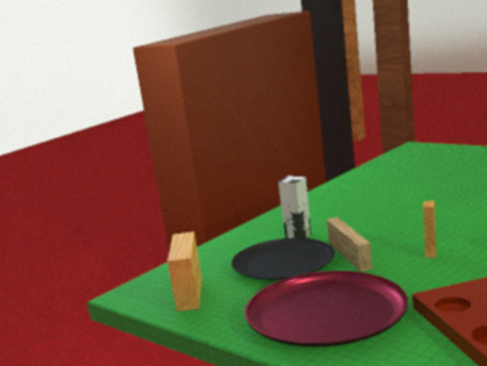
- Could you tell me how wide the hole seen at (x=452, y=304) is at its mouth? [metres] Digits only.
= 0.039
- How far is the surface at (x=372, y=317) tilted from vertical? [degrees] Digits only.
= 90
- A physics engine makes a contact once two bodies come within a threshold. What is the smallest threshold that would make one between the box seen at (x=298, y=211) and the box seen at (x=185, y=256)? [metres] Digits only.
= 0.175
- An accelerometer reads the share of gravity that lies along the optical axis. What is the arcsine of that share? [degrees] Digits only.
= 16
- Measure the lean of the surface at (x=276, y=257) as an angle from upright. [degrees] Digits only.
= 90
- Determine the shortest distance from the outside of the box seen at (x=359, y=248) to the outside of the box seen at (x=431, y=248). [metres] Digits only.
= 0.077
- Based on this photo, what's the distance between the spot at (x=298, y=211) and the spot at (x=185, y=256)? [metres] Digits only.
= 0.251
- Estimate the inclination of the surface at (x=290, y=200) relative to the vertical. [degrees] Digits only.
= 1
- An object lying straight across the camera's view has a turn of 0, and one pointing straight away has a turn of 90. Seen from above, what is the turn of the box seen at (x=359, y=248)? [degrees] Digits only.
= 76
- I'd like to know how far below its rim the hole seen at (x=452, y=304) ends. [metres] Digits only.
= 0.008
